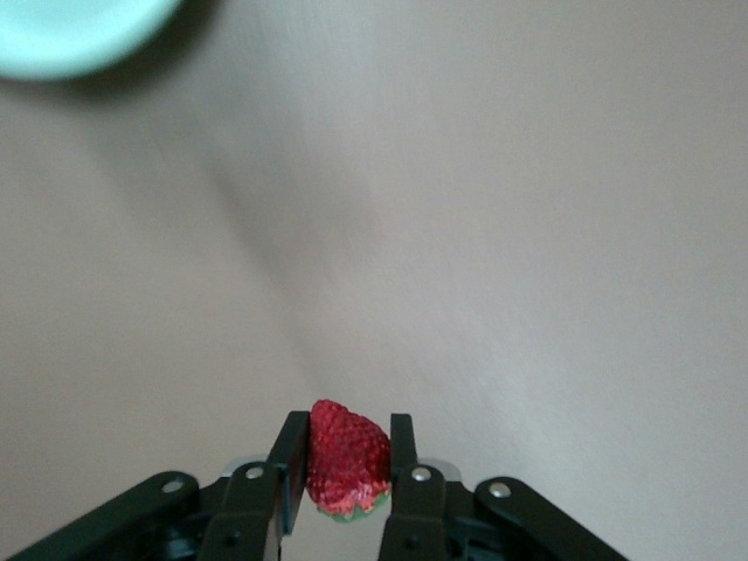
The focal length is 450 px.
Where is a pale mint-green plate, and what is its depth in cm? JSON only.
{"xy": [53, 40], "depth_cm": 23.9}
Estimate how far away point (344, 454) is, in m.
0.139
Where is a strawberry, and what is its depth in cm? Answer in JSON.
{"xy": [348, 449], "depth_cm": 14.0}
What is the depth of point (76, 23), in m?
0.243
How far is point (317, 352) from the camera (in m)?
0.287
